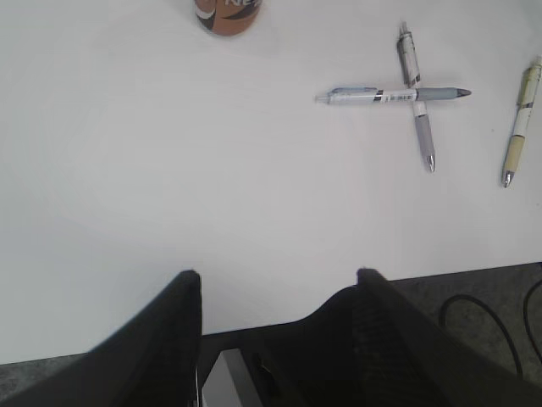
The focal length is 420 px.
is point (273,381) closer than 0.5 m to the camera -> Nope.
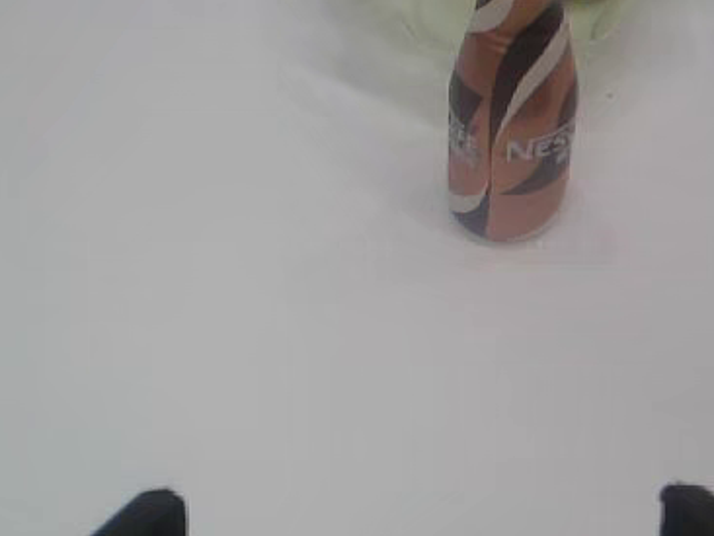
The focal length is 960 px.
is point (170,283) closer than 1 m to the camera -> Yep.
